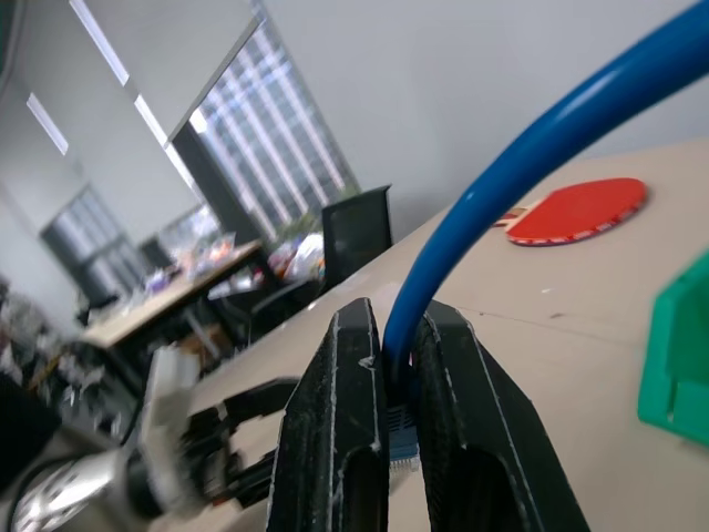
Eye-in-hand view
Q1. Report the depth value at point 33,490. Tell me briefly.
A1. Maybe 27.9 cm.

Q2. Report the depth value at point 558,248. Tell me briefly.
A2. Maybe 48.5 cm.

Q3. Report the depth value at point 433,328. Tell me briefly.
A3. Maybe 7.7 cm.

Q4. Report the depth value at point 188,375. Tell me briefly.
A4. Maybe 26.4 cm.

